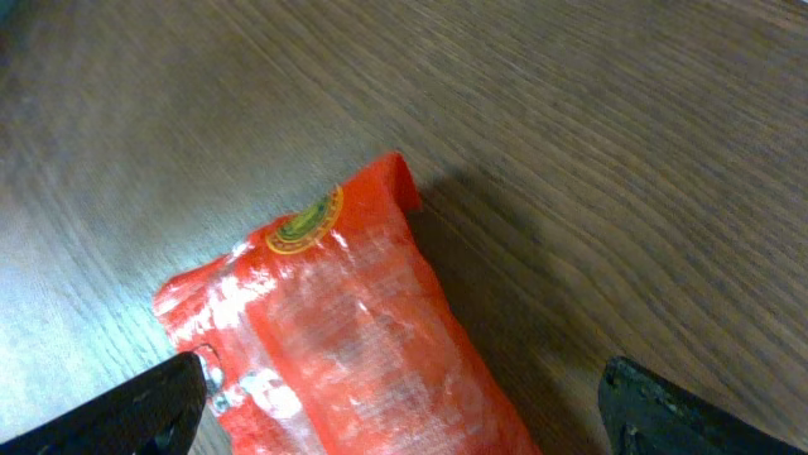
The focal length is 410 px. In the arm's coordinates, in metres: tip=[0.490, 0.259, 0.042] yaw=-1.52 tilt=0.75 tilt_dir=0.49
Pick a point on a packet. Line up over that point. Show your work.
Packet: pixel (341, 330)
Where the gripper would land: (413, 372)
Offset right in the picture ≈ -0.020 m
Offset up in the picture ≈ 0.010 m
Picture right, in the arm's axes = (cos(yaw), sin(yaw)) = (cos(-1.52), sin(-1.52)) = (0.051, -0.999)
Picture up, in the arm's axes = (-sin(yaw), cos(yaw)) = (0.999, 0.051)
Move = offset right · picture right + offset up · picture up = -0.020 · (0.051, -0.999) + 0.010 · (0.999, 0.051) = (0.009, 0.020) m
Target = tip + move = (0.490, 0.259) + (0.009, 0.020) = (0.499, 0.279) m
Distance to move = √(0.009² + 0.020²) = 0.022 m
Lined up before moving (within 0.02 m)? 0.022 ≥ 0.02, so no
